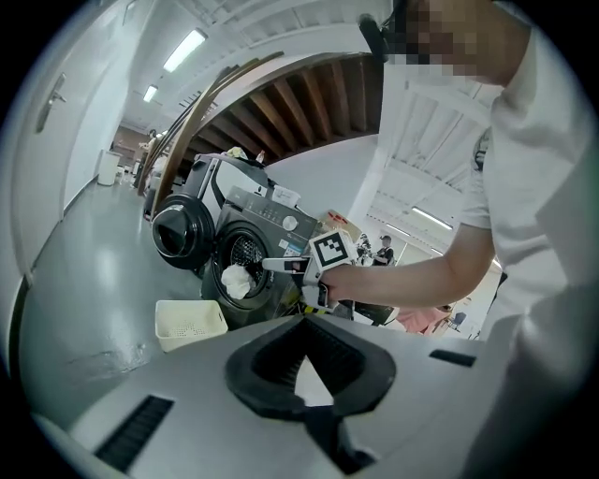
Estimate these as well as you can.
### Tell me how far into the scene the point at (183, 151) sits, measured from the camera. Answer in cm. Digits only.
128.0

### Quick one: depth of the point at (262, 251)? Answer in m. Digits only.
0.680

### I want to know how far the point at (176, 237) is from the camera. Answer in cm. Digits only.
64.4

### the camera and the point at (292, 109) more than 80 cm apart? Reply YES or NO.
YES.

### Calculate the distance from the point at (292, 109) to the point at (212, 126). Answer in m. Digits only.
1.016

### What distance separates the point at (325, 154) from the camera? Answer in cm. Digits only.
200.6

